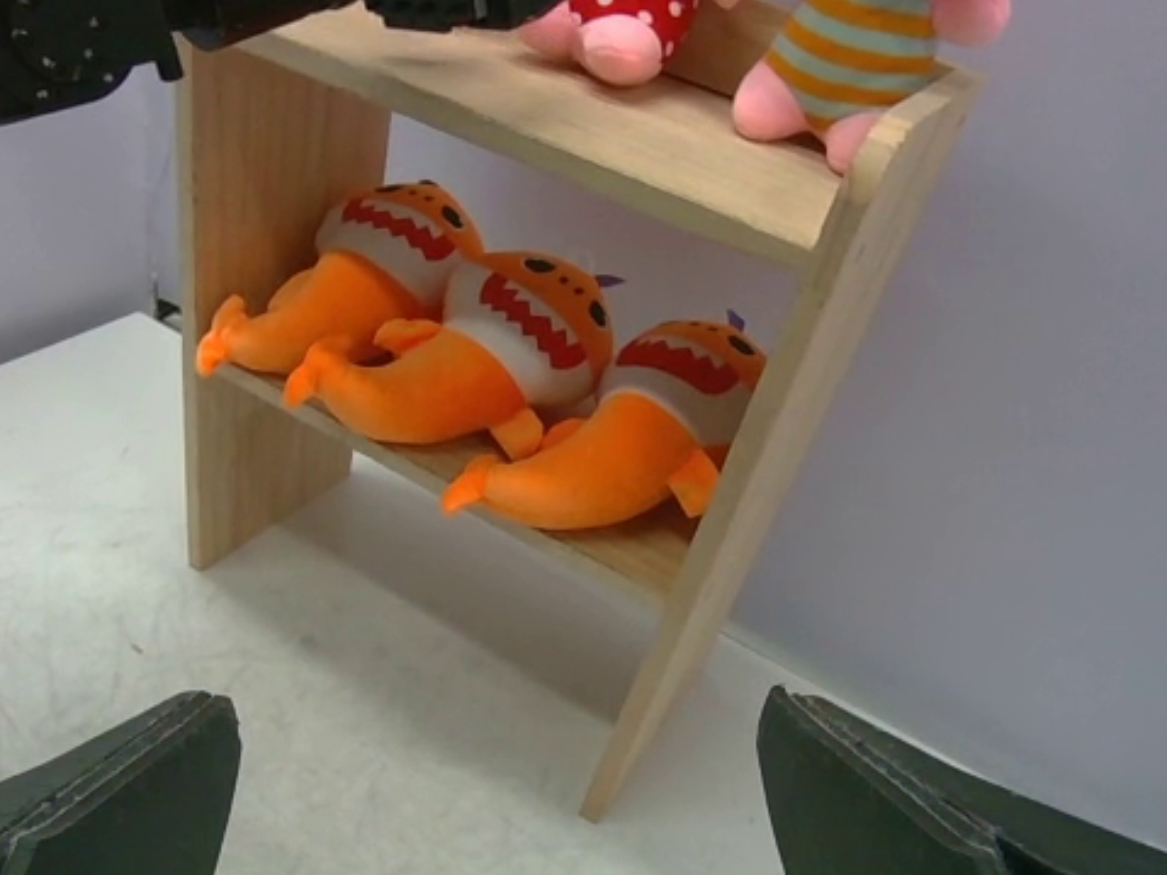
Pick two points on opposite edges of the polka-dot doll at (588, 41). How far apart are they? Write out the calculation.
Physical size ≈ 8.6 cm
Opposite edges: (526, 41), (679, 41)
Size in the image = 679 - 526 = 153 px
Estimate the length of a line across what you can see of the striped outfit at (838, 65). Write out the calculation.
Physical size ≈ 8.0 cm
Opposite edges: (771, 65), (934, 65)
Size in the image = 934 - 771 = 163 px
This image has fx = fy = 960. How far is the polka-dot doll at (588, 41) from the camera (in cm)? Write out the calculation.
Depth = focal length * physical size / size in the image = 960 * 8.6 / 153 = 54.0 cm
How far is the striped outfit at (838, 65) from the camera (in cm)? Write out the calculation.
Depth = focal length * physical size / size in the image = 960 * 8.0 / 163 = 47.1 cm
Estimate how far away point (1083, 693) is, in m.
0.750
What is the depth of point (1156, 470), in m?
0.645
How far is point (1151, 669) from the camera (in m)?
0.711
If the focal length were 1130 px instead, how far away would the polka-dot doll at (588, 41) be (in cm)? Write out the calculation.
Depth = focal length * physical size / size in the image = 1130 * 8.6 / 153 = 63.5 cm
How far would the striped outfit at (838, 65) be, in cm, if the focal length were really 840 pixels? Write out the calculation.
Depth = focal length * physical size / size in the image = 840 * 8.0 / 163 = 41.2 cm
